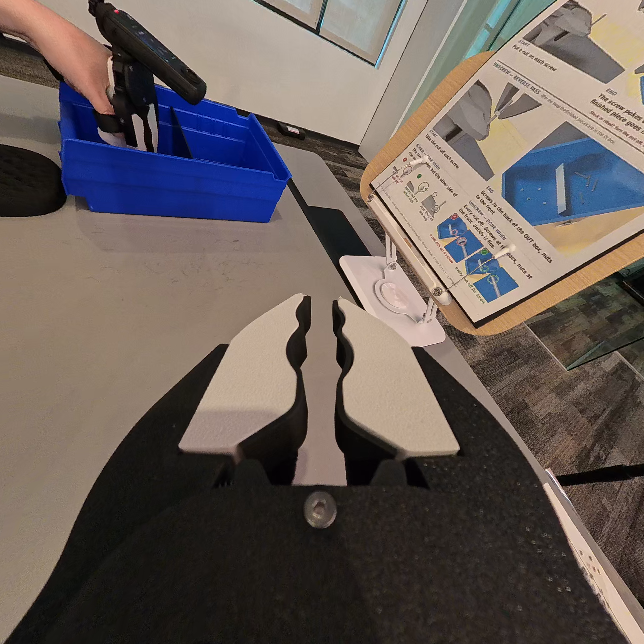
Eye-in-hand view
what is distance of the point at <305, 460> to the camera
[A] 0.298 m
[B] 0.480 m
A
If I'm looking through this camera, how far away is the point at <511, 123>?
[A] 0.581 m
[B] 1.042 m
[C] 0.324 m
C
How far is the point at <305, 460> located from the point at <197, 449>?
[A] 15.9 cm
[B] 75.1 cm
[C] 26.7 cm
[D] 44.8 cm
C
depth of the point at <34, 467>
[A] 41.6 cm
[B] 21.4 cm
B
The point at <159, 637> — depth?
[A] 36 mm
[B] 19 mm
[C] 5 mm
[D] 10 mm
A
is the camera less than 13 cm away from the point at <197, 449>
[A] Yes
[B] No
A
